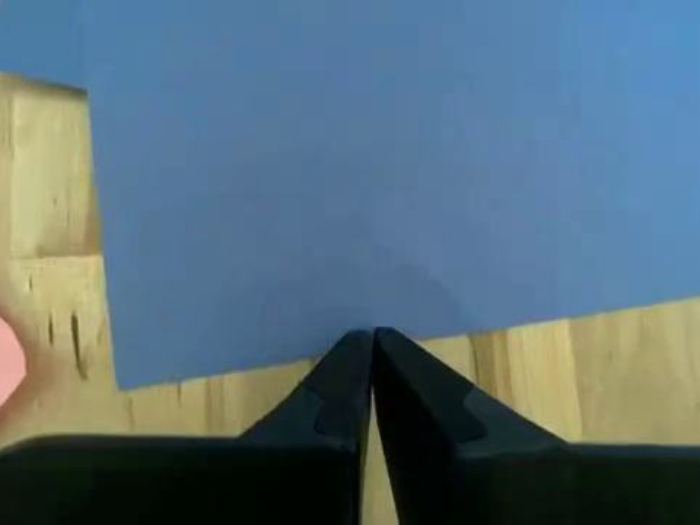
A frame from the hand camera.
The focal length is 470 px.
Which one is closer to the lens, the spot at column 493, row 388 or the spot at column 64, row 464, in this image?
The spot at column 64, row 464

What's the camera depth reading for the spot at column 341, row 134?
11.3 cm

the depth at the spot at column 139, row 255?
10.5 cm

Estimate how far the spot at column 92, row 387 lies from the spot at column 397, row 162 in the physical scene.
8.6 cm

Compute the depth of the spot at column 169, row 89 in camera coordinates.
11.0 cm

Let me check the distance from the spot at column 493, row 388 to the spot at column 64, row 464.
9.5 cm

